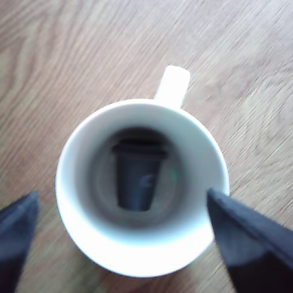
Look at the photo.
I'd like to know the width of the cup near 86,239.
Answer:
Looks like 8.2 cm.
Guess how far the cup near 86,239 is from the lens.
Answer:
About 15.0 cm from the camera.
